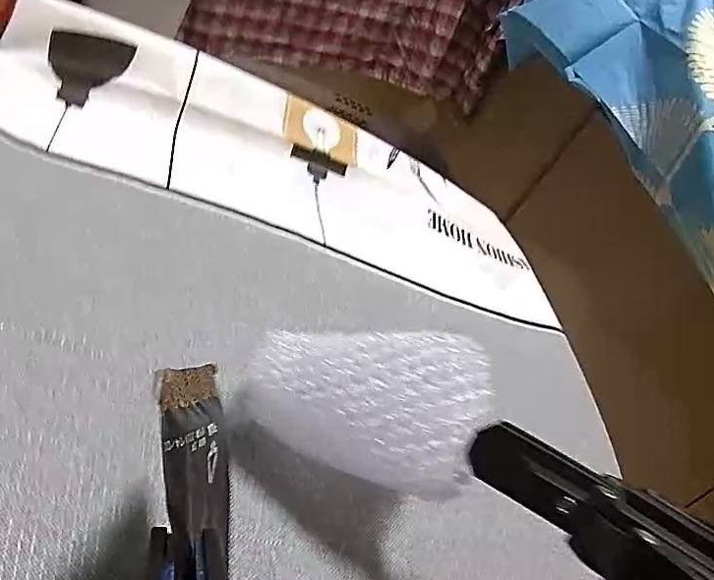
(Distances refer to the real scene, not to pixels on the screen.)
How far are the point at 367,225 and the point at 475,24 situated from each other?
0.937m

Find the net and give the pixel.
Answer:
(369,409)

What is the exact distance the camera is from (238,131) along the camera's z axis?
37.6cm

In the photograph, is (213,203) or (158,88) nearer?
(213,203)

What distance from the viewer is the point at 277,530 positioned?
0.666 ft

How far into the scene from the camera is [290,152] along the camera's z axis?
0.393m

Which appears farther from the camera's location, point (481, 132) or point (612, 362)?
point (481, 132)

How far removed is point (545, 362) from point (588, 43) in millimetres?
674

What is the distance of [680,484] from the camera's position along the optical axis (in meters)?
0.620

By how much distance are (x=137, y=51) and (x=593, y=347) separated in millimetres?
699

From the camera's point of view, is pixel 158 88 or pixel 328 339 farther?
pixel 158 88

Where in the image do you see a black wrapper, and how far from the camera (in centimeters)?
(194, 458), 11.1 centimeters

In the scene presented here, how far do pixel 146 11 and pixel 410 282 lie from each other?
0.750 metres

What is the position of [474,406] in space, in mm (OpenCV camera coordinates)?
(40, 37, 198)

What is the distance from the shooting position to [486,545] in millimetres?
257

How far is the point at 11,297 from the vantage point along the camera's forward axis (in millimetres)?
203

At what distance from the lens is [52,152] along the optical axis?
28.0 centimetres

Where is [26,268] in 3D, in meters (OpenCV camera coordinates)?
(-0.130, -0.012, 0.217)

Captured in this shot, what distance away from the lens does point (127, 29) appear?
0.353m
